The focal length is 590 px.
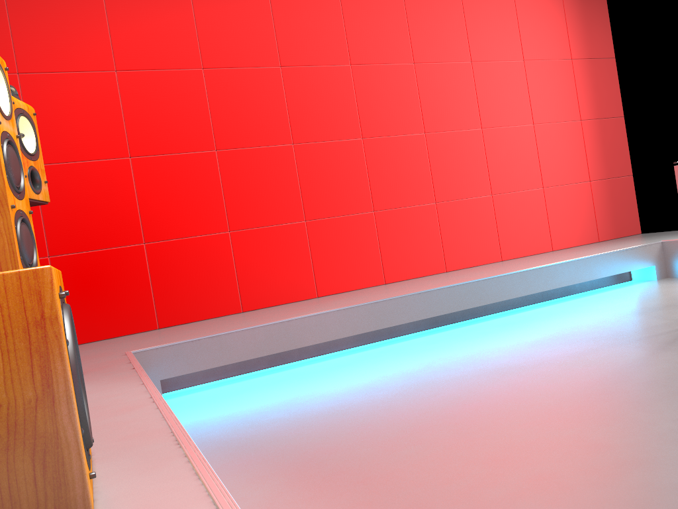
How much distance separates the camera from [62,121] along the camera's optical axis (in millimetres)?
3237

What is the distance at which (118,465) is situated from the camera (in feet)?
3.41

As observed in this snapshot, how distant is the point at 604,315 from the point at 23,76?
10.9ft

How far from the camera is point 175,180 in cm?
346

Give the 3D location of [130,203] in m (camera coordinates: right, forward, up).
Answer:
(-1.19, 3.36, 0.29)

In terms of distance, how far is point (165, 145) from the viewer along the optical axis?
3.45 meters

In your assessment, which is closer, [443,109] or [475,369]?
[475,369]

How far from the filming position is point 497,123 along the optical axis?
4.43m

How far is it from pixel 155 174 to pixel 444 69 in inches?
86.5

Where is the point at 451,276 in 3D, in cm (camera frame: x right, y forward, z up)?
(73, 383, -14)

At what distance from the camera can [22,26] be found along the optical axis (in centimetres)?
318

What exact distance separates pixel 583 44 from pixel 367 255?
2.66 meters

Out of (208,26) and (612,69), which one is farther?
(612,69)

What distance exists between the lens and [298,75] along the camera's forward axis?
381 centimetres

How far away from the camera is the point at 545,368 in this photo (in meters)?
2.17

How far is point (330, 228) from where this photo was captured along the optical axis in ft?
12.6

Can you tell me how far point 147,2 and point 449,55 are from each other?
6.92ft

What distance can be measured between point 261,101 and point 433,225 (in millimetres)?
1459

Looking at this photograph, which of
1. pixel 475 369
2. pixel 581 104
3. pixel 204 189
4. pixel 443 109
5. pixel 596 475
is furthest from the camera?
pixel 581 104

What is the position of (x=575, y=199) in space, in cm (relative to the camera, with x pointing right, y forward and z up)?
(190, 471, 44)

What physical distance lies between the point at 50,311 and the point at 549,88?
457cm

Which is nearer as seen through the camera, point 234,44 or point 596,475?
point 596,475

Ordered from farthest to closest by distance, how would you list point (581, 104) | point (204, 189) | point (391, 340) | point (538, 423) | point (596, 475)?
point (581, 104), point (204, 189), point (391, 340), point (538, 423), point (596, 475)
